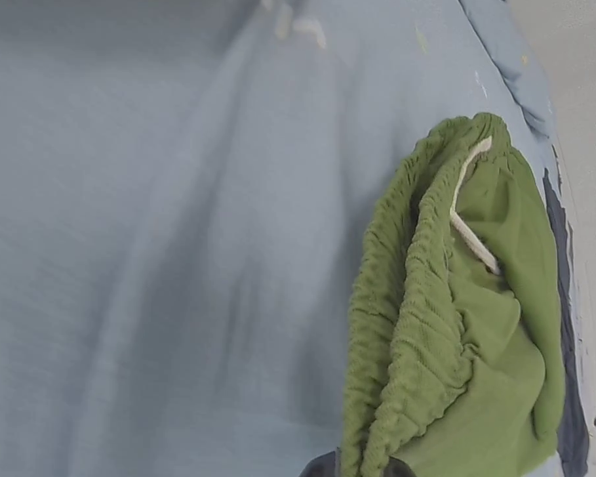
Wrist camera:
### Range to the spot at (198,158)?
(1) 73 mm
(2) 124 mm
2

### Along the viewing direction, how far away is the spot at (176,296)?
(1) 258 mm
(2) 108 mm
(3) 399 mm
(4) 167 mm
2

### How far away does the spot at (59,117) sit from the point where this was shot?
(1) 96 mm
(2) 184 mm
1

